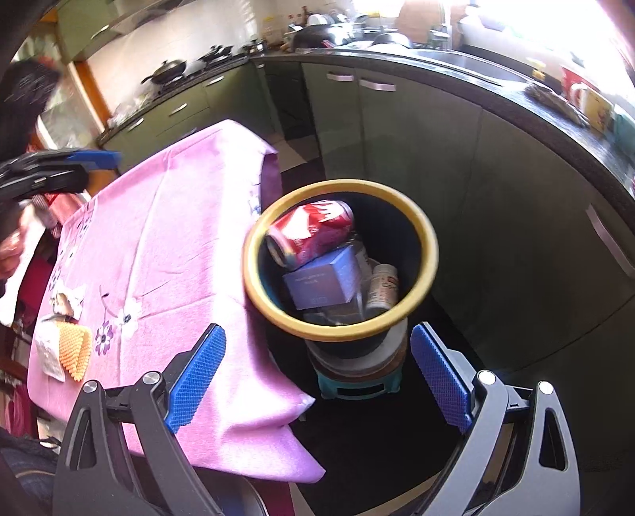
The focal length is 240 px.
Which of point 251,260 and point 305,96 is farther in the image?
point 305,96

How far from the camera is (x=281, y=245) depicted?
0.952 feet

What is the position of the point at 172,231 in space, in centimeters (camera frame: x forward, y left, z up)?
(28.7, 19.0, 4.1)

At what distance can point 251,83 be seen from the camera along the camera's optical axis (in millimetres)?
1386

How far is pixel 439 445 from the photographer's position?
552mm

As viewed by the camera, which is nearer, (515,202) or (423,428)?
(515,202)

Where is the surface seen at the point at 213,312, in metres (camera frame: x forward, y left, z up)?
(0.206, 0.092, -0.045)

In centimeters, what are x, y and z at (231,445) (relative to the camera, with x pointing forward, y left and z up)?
(15.1, 6.8, -15.1)

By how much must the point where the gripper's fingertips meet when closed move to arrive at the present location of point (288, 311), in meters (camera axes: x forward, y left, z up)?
(0.209, 0.038, -0.033)

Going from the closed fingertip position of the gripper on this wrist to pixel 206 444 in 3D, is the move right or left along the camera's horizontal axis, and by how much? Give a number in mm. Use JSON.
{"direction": "left", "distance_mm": 85}

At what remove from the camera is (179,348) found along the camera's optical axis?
189 millimetres

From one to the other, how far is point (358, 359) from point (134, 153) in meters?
1.967

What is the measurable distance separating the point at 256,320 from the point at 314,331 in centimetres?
8.8

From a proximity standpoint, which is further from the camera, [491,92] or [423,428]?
[423,428]

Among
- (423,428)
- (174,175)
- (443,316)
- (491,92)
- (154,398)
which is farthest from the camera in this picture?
(443,316)

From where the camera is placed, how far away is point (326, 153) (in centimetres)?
108.1

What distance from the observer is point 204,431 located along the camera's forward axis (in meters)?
0.144

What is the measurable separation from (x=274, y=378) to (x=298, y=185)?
1243mm

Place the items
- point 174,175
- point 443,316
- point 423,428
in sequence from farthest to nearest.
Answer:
point 443,316 → point 423,428 → point 174,175

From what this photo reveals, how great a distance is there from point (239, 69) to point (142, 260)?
1.714 metres

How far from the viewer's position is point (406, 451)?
0.568 m

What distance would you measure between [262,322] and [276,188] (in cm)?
46.0

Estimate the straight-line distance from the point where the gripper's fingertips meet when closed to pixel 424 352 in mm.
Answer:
59

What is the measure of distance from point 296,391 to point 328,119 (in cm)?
94.1

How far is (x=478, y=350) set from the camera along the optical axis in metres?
0.618

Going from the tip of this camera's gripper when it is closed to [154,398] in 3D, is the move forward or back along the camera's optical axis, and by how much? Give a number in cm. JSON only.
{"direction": "back", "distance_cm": 7.2}

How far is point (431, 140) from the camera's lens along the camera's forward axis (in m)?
0.443
